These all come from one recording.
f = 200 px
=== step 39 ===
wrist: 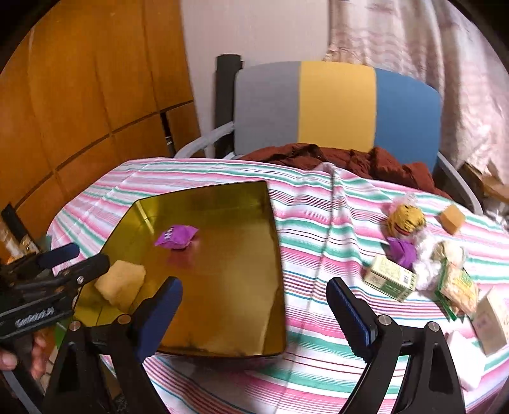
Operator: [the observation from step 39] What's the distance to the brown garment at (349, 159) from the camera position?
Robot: about 73.6 cm
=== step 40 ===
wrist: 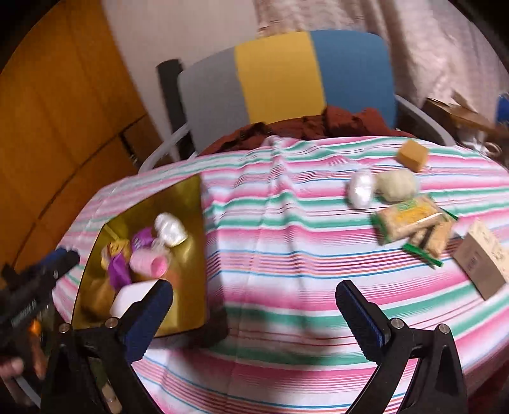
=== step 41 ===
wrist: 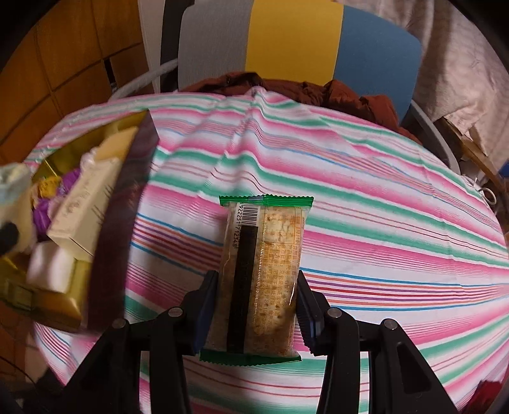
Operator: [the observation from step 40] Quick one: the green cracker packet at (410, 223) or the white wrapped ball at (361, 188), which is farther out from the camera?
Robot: the white wrapped ball
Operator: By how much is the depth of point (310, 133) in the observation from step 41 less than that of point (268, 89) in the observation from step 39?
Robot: 57.8 cm
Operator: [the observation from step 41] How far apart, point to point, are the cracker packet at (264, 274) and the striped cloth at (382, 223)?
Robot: about 16.8 cm
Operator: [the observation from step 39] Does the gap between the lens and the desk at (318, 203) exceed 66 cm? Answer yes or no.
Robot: no
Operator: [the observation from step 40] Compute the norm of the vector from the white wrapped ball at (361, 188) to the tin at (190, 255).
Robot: about 27.0 cm
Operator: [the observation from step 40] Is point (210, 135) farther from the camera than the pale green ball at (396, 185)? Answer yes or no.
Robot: yes
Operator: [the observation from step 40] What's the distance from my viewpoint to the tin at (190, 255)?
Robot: about 28.2 cm
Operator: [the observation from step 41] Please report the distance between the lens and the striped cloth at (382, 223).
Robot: about 19.1 cm
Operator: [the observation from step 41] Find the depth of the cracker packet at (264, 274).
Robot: about 10.4 cm
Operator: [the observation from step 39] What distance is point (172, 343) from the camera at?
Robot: about 18.5 cm
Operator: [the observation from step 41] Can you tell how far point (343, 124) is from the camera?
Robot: about 28.5 cm
